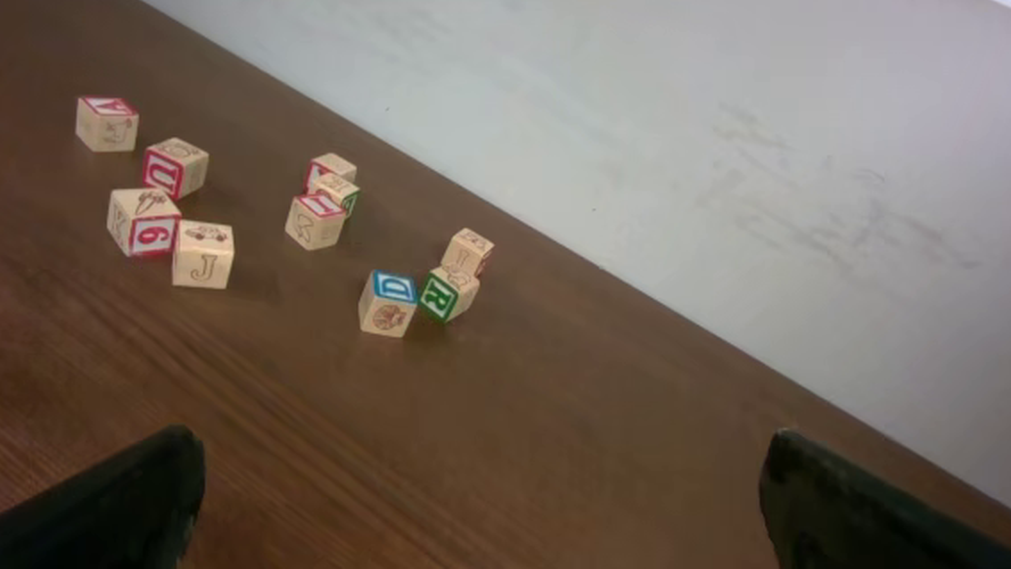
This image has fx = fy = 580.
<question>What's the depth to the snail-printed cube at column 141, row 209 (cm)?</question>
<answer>About 34.7 centimeters</answer>
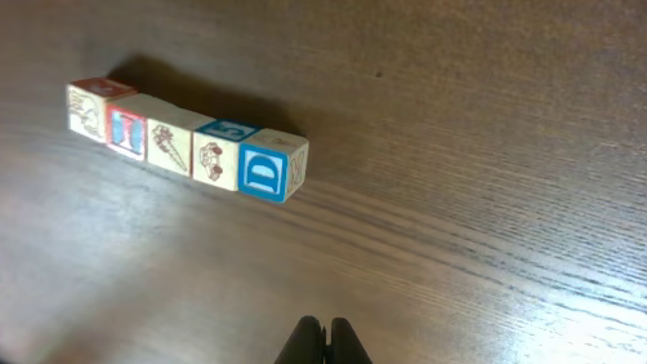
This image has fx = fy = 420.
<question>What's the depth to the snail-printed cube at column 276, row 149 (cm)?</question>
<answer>About 22.4 centimeters</answer>
